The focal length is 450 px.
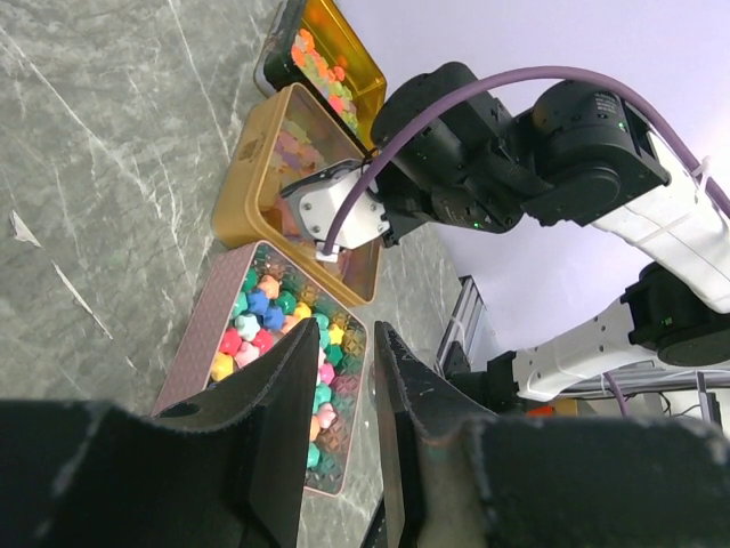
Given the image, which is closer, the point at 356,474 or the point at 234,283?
the point at 234,283

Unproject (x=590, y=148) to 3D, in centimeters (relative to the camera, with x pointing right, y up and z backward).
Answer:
(13.1, 7.4, -25.7)

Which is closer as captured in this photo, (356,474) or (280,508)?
(280,508)

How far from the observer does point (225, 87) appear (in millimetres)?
447

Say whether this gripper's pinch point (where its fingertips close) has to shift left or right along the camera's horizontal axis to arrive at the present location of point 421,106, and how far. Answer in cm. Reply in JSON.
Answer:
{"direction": "right", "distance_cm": 4.1}

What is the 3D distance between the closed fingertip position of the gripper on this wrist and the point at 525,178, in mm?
189

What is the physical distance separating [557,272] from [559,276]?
0.012 metres

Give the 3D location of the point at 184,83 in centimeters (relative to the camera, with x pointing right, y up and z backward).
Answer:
(-16.3, 17.6, -40.4)

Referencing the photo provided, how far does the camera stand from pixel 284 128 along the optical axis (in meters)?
0.481

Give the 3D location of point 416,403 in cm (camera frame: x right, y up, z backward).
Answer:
(1.0, -2.3, -8.0)

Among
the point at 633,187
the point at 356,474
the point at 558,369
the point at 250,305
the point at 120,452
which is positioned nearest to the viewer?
the point at 120,452

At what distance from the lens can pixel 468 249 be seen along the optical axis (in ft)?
2.936

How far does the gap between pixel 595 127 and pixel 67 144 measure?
345 millimetres

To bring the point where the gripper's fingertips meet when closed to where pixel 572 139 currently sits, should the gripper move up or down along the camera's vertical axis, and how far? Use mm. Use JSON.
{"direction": "up", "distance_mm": 99}

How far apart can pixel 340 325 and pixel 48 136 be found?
0.993ft

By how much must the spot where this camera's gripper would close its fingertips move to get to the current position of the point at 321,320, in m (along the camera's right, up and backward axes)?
(-0.037, -0.027, -0.309)

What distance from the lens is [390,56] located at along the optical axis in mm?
755

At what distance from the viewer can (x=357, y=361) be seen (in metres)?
0.464

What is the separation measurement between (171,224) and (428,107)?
0.227m

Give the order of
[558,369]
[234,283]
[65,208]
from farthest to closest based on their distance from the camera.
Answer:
[558,369] → [234,283] → [65,208]

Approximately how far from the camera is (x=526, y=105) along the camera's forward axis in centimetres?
72.0

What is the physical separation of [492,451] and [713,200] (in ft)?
1.252

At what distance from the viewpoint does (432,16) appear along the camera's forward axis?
2.302 feet

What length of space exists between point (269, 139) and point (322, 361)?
0.218 m

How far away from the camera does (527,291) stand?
90.5 cm

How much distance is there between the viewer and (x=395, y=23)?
726 millimetres

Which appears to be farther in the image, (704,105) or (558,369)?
(704,105)
